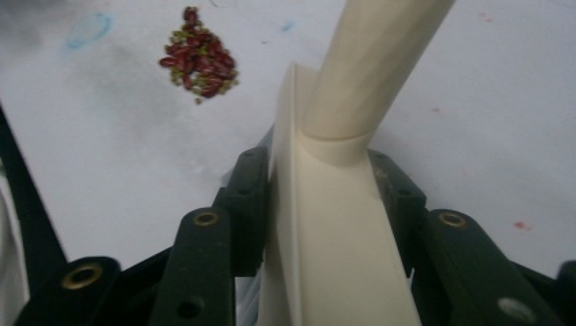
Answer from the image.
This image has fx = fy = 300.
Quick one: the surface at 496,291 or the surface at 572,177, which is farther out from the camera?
The surface at 572,177.
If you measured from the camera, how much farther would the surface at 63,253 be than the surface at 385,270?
Around 5.1 inches.
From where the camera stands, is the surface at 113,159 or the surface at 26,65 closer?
The surface at 113,159.
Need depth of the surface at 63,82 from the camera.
Around 10.5 inches.
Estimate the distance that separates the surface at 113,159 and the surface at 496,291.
Around 9.3 inches.
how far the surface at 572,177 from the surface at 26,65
Around 17.4 inches.
